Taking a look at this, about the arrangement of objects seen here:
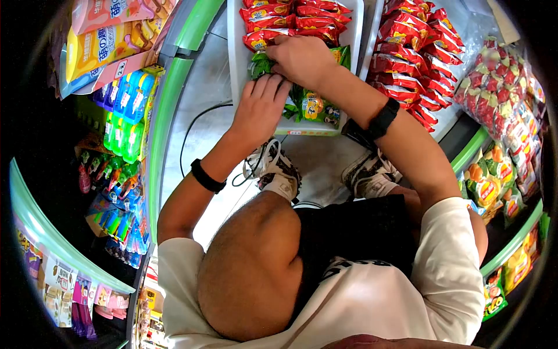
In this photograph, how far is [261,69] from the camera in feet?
1.001

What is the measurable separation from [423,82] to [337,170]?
40.3cm

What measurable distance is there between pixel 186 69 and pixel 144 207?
453mm

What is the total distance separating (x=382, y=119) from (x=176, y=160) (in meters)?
0.609

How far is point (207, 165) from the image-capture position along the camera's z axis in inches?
12.42

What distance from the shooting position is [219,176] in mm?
322

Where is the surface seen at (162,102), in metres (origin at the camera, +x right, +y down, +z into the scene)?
(-0.225, -0.131, 0.261)

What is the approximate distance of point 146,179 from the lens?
36.8cm

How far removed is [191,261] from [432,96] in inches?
20.52

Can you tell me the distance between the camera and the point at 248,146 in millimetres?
328

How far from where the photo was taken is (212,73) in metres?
0.380

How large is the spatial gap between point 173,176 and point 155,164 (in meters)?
0.235

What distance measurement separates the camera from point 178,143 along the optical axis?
19.93 inches

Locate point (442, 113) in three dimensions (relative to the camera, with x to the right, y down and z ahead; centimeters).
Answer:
(56.8, -20.9, 41.7)

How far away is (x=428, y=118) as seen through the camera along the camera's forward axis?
0.962 ft

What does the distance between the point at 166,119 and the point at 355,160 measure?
552 mm

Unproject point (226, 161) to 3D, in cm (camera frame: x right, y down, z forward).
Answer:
(-10.4, -2.1, 32.2)

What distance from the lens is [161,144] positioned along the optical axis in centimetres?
34.1
